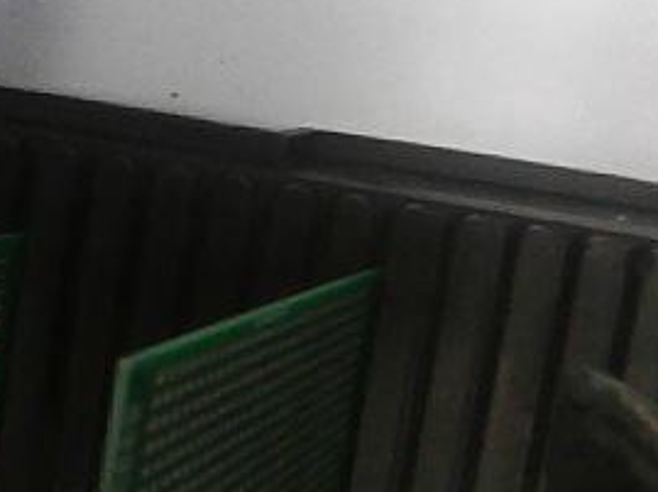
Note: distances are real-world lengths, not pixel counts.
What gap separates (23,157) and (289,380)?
0.192 ft

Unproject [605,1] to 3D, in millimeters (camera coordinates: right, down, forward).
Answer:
(49, -44, 221)

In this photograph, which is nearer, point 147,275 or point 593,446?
point 593,446

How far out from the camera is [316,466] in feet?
0.604

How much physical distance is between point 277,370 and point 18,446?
0.181 ft

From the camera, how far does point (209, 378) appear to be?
14.0 cm

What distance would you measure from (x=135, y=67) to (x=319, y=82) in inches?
1.35

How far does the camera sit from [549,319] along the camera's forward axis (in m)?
0.191

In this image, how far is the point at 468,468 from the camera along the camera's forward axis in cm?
19.4

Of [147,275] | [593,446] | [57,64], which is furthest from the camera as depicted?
[57,64]

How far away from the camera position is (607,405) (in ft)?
0.356

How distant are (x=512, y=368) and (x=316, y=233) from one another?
0.036m

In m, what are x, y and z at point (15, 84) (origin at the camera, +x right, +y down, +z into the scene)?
(-0.058, -0.030, 0.219)

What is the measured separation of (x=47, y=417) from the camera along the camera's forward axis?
7.53 inches

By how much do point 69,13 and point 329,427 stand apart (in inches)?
3.61

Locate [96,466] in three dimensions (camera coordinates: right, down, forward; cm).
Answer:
(-3.7, 3.5, 19.2)

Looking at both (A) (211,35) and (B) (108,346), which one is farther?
(A) (211,35)

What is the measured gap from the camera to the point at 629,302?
191 millimetres

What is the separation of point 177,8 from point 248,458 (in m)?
0.097

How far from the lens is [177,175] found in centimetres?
18.7

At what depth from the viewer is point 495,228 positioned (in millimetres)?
190

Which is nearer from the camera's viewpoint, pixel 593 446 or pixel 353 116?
pixel 593 446

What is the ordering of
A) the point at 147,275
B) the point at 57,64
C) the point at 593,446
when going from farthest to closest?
the point at 57,64
the point at 147,275
the point at 593,446
